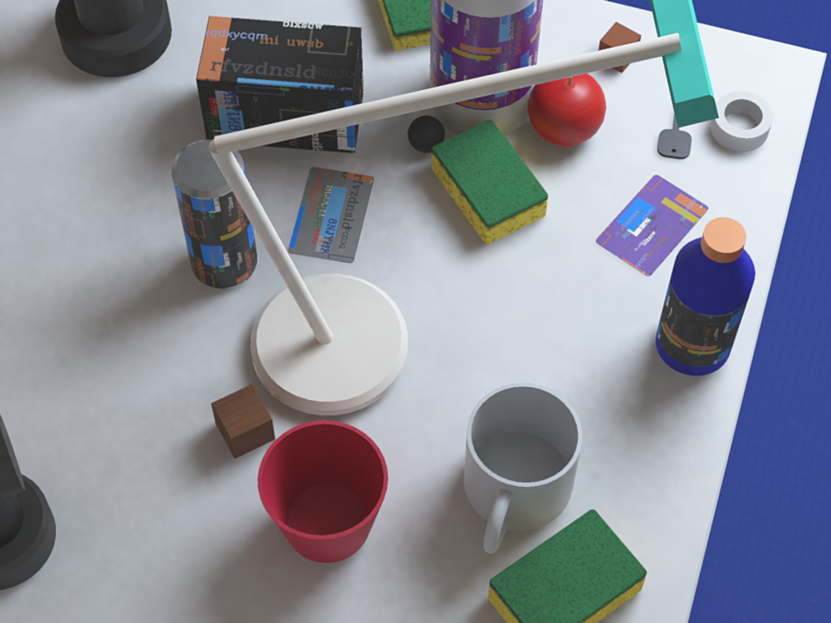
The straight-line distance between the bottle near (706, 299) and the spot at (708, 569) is 3 ft.
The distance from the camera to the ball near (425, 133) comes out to 5 ft.
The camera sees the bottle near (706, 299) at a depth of 4 ft.
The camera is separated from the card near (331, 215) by 4 ft.
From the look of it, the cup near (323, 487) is 4 ft from the camera.
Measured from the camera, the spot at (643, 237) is 4 ft away.
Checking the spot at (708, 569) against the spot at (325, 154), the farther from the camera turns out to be the spot at (708, 569).
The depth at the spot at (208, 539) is 4 ft.
